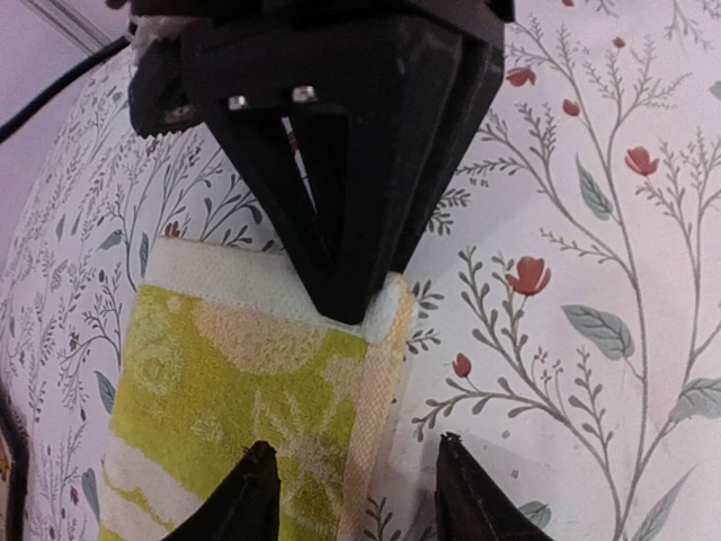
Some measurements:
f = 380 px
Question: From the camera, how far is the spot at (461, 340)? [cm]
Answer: I'd say 10.6 cm.

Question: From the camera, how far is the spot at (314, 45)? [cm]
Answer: I'd say 6.3 cm.

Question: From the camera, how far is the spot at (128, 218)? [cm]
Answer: I'd say 20.8 cm.

